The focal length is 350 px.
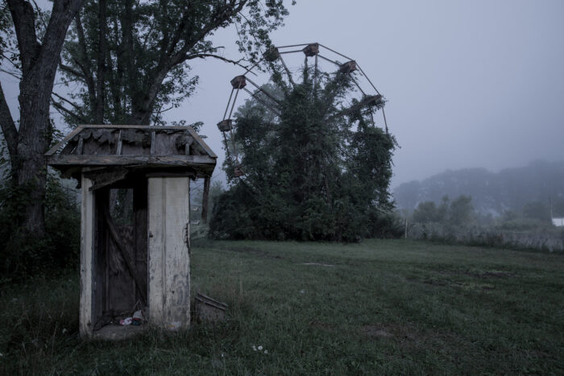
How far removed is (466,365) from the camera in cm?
367

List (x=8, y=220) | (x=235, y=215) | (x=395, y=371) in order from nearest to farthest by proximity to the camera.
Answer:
(x=395, y=371) < (x=8, y=220) < (x=235, y=215)

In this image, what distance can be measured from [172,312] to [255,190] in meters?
17.4

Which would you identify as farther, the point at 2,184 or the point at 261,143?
the point at 261,143

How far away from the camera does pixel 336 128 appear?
22.7 meters

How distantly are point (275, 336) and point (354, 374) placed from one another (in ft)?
3.73

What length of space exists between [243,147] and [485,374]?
20.2 metres

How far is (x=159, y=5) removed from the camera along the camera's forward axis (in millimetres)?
12930

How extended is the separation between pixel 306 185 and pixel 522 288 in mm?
14604

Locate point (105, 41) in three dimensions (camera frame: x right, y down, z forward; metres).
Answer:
(-6.13, -5.08, 11.96)

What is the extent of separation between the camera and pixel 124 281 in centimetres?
526

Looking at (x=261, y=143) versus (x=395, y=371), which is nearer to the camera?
(x=395, y=371)

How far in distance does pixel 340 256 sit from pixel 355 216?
7777mm

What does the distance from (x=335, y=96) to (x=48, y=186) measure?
18582 millimetres

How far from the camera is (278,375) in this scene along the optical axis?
337 cm

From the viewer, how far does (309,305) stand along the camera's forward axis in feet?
18.9

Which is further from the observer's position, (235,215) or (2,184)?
(235,215)

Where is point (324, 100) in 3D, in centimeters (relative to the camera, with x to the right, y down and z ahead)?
(274, -570, 2241)

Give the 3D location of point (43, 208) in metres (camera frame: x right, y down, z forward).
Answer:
(-5.19, 0.44, 7.51)

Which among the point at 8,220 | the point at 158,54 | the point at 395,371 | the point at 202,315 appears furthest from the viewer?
the point at 158,54

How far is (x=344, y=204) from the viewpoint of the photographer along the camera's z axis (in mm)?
20297

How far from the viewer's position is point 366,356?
3.83 metres

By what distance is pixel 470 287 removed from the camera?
7340 millimetres
